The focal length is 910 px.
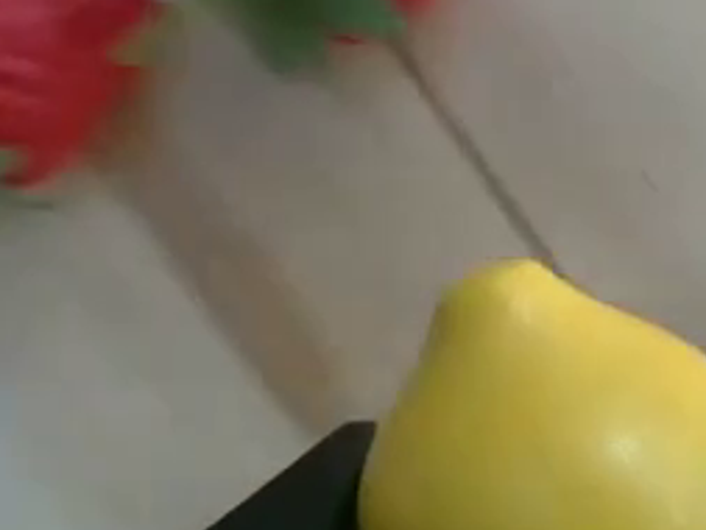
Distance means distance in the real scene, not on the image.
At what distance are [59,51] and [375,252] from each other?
1.89 inches

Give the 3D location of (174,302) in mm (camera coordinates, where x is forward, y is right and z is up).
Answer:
(138, -25, -6)

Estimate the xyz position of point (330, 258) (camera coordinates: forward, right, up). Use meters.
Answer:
(0.135, -0.003, 0.001)

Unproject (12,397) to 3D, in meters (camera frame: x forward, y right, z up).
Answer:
(0.140, -0.048, -0.019)

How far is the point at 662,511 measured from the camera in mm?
69

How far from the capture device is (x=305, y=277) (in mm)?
136

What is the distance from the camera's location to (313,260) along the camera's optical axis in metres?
0.135

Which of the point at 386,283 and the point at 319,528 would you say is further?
the point at 386,283

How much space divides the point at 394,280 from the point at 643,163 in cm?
4.0

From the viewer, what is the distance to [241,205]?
0.136 meters

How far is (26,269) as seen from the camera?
13.9 centimetres

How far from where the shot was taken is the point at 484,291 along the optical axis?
84 mm

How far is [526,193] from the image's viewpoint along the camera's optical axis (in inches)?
5.19

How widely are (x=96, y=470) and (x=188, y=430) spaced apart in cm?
1.5

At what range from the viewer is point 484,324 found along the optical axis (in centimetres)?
8.2

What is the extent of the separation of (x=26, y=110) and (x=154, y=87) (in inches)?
0.99

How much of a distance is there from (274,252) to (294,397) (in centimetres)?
2.1

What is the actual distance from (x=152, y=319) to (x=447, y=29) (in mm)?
60

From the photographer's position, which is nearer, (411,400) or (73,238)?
(411,400)

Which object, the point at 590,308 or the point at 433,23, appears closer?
the point at 590,308

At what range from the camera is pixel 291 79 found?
13.5 cm
